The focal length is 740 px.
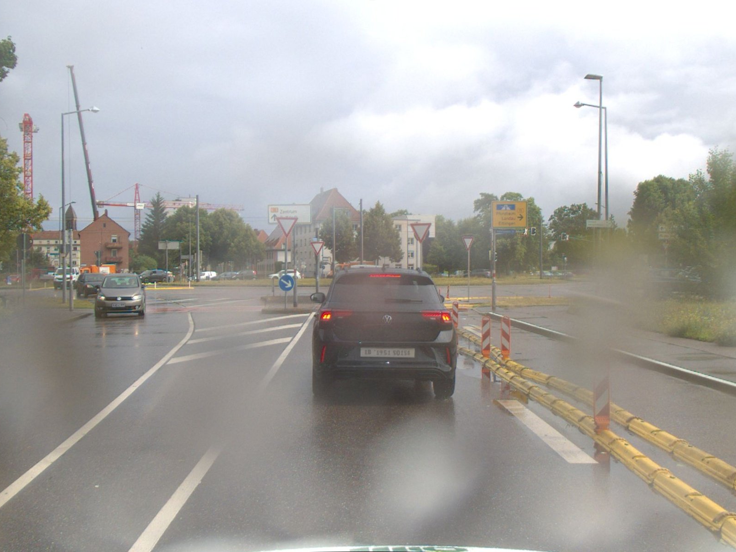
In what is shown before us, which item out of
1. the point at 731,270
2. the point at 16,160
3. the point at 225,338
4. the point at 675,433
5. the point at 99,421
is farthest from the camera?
the point at 16,160

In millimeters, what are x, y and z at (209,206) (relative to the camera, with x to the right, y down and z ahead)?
(-6519, -2733, 30524)

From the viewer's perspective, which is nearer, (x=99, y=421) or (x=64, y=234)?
(x=99, y=421)

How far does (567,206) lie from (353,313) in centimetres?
2439

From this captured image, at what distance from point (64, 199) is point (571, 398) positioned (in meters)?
35.9

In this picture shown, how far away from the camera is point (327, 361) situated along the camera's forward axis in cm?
860

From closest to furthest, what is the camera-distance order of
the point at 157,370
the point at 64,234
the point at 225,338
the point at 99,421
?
1. the point at 99,421
2. the point at 157,370
3. the point at 225,338
4. the point at 64,234

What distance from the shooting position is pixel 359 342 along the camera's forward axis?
858cm

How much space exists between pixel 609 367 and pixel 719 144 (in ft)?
91.4

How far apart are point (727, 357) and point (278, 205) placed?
21.7m

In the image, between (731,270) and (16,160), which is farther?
(16,160)

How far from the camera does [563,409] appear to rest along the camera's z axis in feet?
23.4

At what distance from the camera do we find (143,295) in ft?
93.2

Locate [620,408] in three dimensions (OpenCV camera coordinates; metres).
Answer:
(2.68, 1.34, 7.89)

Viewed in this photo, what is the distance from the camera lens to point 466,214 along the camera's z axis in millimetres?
27177

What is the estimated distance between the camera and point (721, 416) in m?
7.98

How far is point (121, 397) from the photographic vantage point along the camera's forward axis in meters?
9.20

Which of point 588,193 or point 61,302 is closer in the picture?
point 588,193

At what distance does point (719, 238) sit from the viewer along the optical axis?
3014 centimetres

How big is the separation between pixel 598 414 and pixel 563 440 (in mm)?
413

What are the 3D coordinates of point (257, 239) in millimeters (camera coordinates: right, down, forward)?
(-4594, -1452, 30999)

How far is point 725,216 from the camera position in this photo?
101ft

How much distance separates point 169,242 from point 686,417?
69.8 metres
